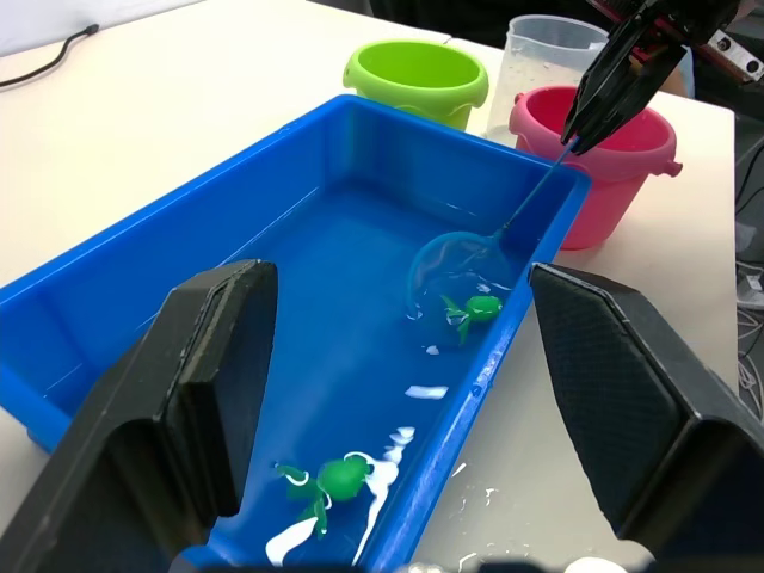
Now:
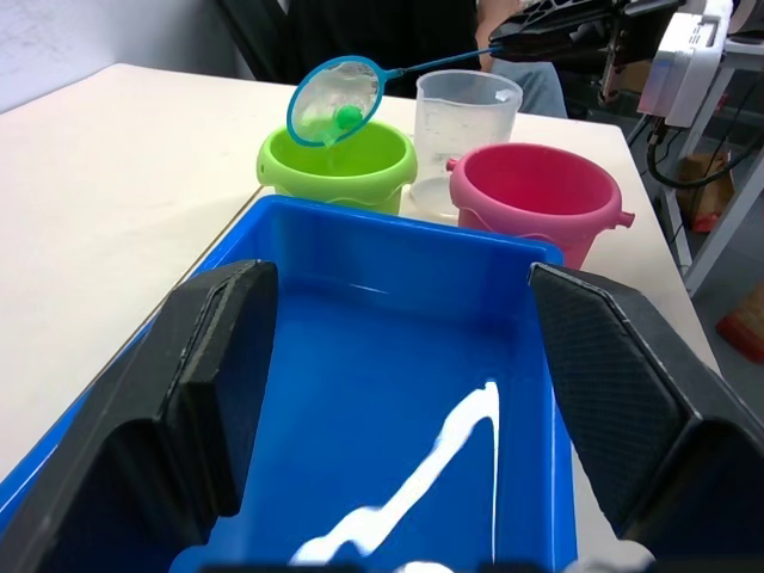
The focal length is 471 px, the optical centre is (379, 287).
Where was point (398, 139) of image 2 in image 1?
[474, 63]
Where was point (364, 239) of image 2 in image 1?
[421, 146]
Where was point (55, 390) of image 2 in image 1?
hidden
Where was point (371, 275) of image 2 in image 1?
[422, 181]
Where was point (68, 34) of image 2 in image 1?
out of view
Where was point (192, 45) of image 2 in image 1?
out of view
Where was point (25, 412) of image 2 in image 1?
hidden
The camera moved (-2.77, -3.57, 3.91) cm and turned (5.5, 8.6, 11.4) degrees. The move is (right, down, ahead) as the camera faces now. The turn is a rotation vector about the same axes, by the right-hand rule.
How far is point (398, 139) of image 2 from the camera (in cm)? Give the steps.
In image 1: (474, 63)
Lens distortion: small
With the camera's turn undone = (474, 63) rotated by (-5.5, -8.6, -11.4) degrees = (361, 112)
Shift in x = 361 − 398 = -37 px
Pixels from centre = 361 − 379 = -18 px
Depth = (focal length × move right − pixels from centre × move ahead) / shift = (471 × (-2.77) − (-18) × 3.91) / (-37) = (-1304.67 − (-70.38)) / (-37) = -1234.29 / (-37) = 33.4 cm
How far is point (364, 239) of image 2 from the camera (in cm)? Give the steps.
In image 1: (421, 146)
Lens distortion: small
With the camera's turn undone = (421, 146) rotated by (-5.5, -8.6, -11.4) degrees = (327, 195)
Shift in y = 195 − 239 = -44 px
Pixels from centre = 195 − 287 = -92 px
Depth = (focal length × move down − pixels from centre × move ahead) / shift = (471 × (-3.57) − (-92) × 3.91) / (-44) = (-1681.47 − (-359.72)) / (-44) = -1321.75 / (-44) = 30.0 cm
